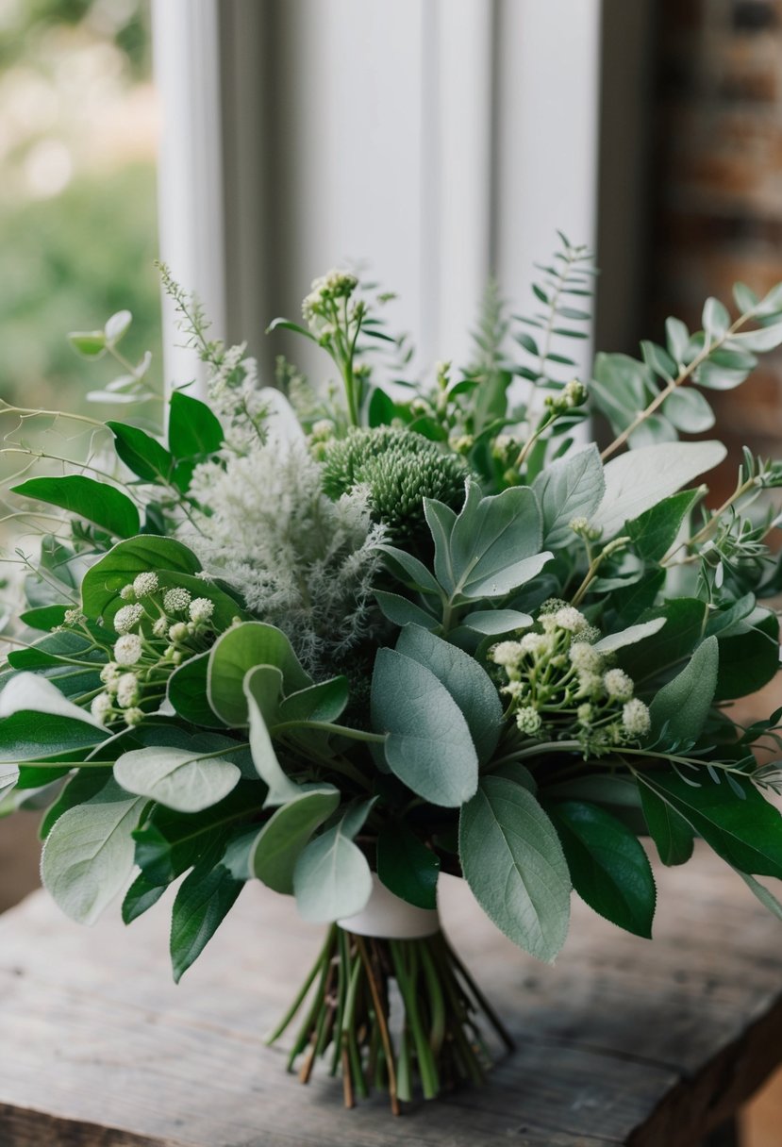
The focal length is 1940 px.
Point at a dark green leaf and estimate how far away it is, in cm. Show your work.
Pixel: (607, 865)
Endpoints: (565, 801), (650, 936)
Span in pixels = √((650 - 565)² + (936 - 801)²) = 160 px
Physical span ≈ 6.8 cm
Distance from the camera = focal length · physical span / span in pixels = 1940 · 6.8 / 160 = 82.5 cm
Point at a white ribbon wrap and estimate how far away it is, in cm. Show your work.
Pixel: (391, 917)
Endpoints: (337, 920), (440, 922)
Span in pixels = √((440 - 337)² + (922 - 920)²) = 103 px
Physical span ≈ 4.8 cm
Distance from the camera = focal length · physical span / span in pixels = 1940 · 4.8 / 103 = 90.4 cm
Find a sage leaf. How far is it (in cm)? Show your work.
Pixel: (516, 866)
Endpoints: (484, 779), (551, 962)
Span in pixels = √((551 - 484)² + (962 - 779)²) = 195 px
Physical span ≈ 7.8 cm
Distance from the camera = focal length · physical span / span in pixels = 1940 · 7.8 / 195 = 77.6 cm
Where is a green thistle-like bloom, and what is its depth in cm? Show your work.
Pixel: (393, 475)
Endpoints: (323, 457), (463, 492)
Span in pixels = √((463 - 323)² + (492 - 457)²) = 144 px
Physical span ≈ 6.2 cm
Distance from the camera = focal length · physical span / span in pixels = 1940 · 6.2 / 144 = 83.5 cm
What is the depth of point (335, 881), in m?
0.731
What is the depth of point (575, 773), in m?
0.882
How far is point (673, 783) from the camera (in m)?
0.824
